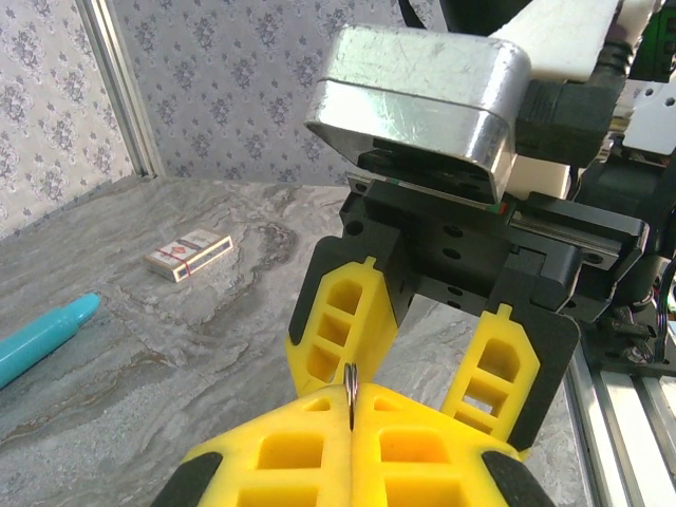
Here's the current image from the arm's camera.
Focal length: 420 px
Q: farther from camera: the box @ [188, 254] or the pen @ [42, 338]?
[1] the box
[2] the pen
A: 1
